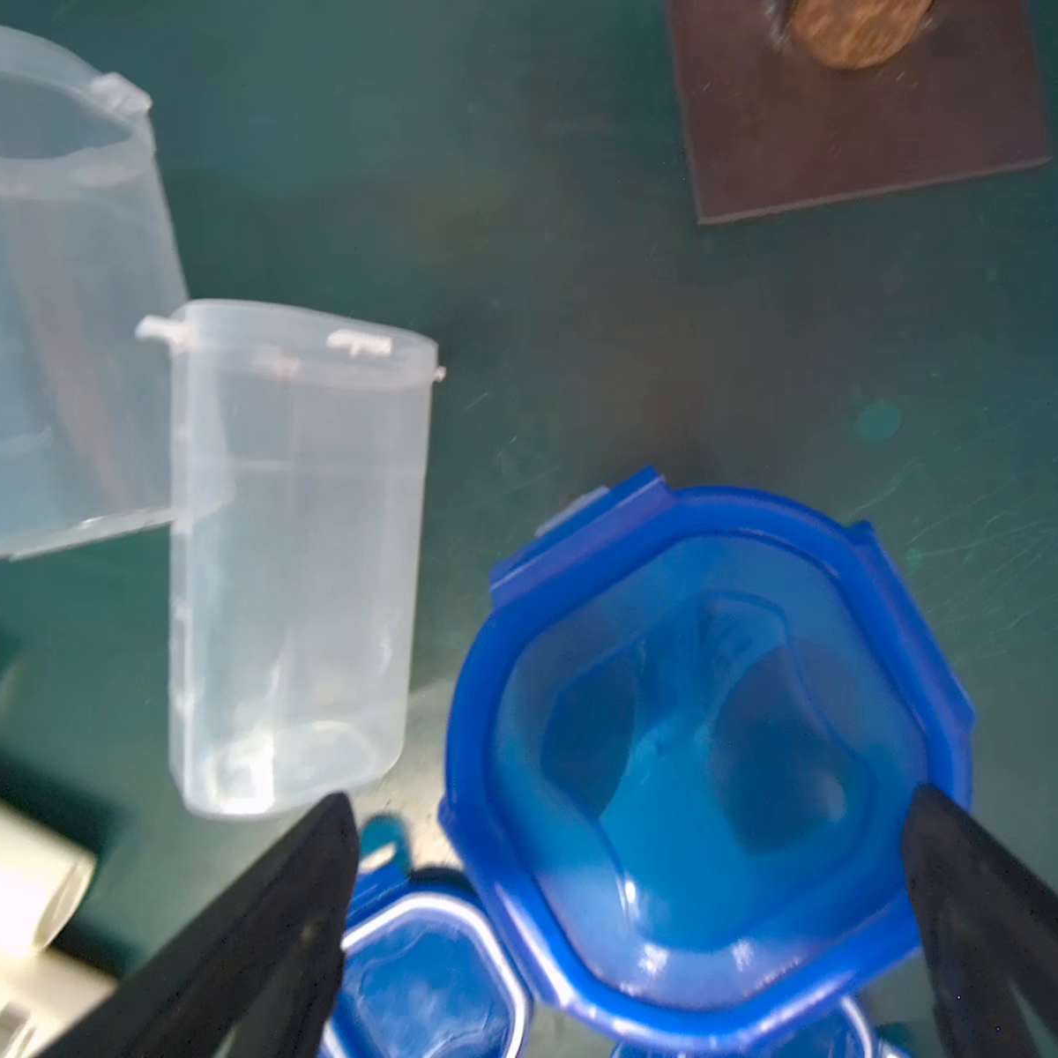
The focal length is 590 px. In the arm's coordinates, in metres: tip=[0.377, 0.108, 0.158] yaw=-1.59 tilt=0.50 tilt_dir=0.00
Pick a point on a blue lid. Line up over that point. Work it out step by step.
Blue lid: at (718, 887)
Spot straight below the gripper: (621, 814)
Error right in the picture ≈ 0.016 m
Error up in the picture ≈ -0.010 m
Picture right, in the arm's axes = (cos(yaw), sin(yaw)) = (cos(-1.59), sin(-1.59)) = (-0.019, -1.000)
Picture up, in the arm's axes = (-sin(yaw), cos(yaw)) = (1.000, -0.019)
Move = error right × picture right + error up × picture up = 0.016 × (-0.019, -1.000) + (-0.010) × (1.000, -0.019) = (-0.010, -0.016) m
Target = tip + move = (0.377, 0.108) + (-0.010, -0.016) = (0.367, 0.092) m
Distance to move = √((-0.010)² + (-0.016)²) = 0.019 m
Lined up to begin with (within 0.02 m)? 0.019 < 0.02, so yes
